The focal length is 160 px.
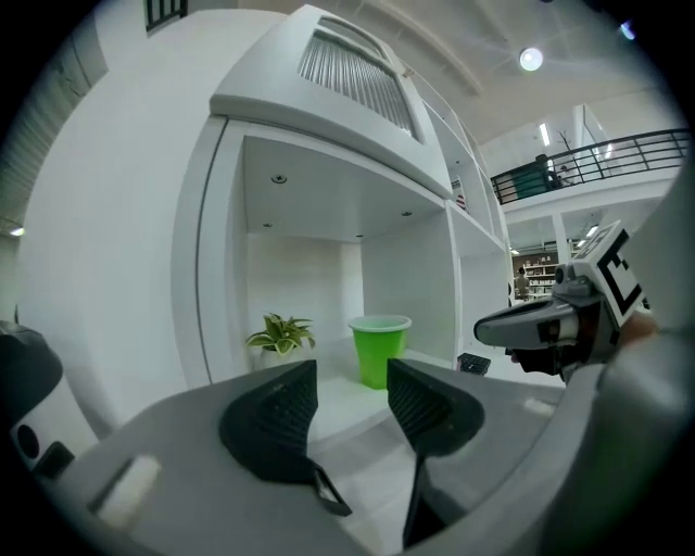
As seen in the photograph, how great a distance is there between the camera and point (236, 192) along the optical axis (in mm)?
96

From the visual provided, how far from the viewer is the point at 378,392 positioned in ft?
0.542

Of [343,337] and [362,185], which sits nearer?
[362,185]

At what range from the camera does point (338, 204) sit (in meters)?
0.196

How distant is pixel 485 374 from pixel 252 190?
84.4cm

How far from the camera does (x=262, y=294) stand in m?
0.349

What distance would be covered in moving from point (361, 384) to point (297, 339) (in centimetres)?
9.7

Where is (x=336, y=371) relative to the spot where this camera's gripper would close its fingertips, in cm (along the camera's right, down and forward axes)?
(-2.7, 8.0, 10.7)

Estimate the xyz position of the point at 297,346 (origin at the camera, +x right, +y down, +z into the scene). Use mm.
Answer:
(-65, 84, 191)

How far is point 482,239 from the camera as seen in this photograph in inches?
16.06

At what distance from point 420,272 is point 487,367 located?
61.4cm

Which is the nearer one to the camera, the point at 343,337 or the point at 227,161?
the point at 227,161

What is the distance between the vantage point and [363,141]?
0.118 m

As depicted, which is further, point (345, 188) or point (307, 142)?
point (345, 188)

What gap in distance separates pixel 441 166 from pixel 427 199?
2.90 inches

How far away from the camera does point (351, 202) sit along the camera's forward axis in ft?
0.633

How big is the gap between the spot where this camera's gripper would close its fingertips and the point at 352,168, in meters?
0.154

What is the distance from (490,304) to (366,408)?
2.722ft

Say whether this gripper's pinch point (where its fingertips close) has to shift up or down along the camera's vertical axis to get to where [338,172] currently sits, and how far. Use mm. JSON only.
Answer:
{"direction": "up", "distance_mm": 151}

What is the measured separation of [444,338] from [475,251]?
56.7 centimetres

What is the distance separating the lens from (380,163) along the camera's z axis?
0.460 feet

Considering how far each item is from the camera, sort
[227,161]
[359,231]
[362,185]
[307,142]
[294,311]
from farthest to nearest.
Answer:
[294,311]
[359,231]
[362,185]
[307,142]
[227,161]

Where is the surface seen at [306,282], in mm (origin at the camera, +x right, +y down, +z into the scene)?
(-106, 9, 403)

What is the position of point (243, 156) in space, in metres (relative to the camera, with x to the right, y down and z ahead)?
(-0.080, -0.093, 0.095)

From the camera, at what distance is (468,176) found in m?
0.461

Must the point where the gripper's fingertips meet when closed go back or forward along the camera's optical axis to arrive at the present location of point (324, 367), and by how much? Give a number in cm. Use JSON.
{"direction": "forward", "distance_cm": 12.0}

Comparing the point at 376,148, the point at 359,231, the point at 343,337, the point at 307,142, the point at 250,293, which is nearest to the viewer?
the point at 307,142
